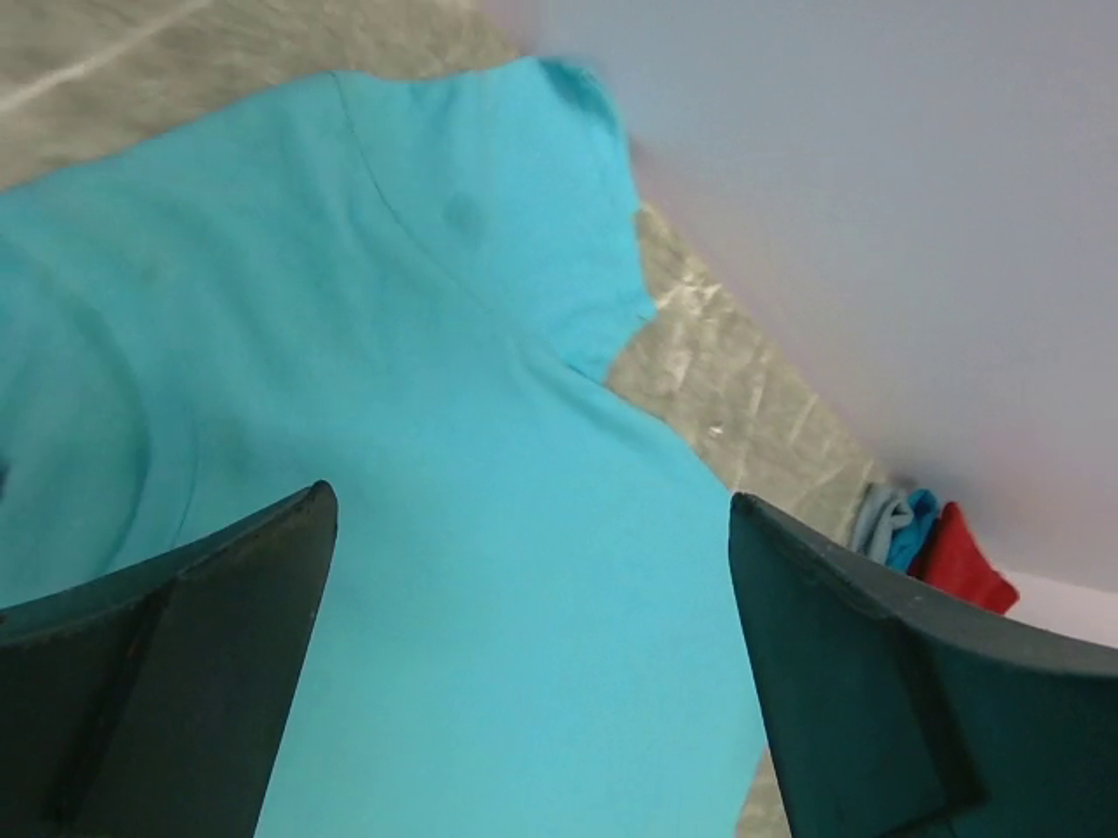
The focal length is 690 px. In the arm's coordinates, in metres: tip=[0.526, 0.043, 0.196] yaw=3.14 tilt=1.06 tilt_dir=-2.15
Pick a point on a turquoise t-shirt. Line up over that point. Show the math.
Turquoise t-shirt: at (355, 280)
Going straight down, the gripper lands at: (244, 446)
Offset right in the image ~ 0.047 m
Offset up in the image ~ 0.071 m
Image right, in the arm's axes = (cos(yaw), sin(yaw)) = (cos(3.14), sin(3.14)) = (-1.000, 0.002)
Image up, in the arm's axes = (-sin(yaw), cos(yaw)) = (-0.002, -1.000)
Move = offset right * image right + offset up * image up = 0.047 * (-1.000, 0.002) + 0.071 * (-0.002, -1.000) = (-0.047, -0.071) m
Target = tip + move = (0.526, 0.043) + (-0.047, -0.071) = (0.479, -0.028) m
Distance to move = sqrt((-0.047)**2 + (-0.071)**2) = 0.085 m
Lined up before moving (within 0.02 m)? 0.085 >= 0.02, so no
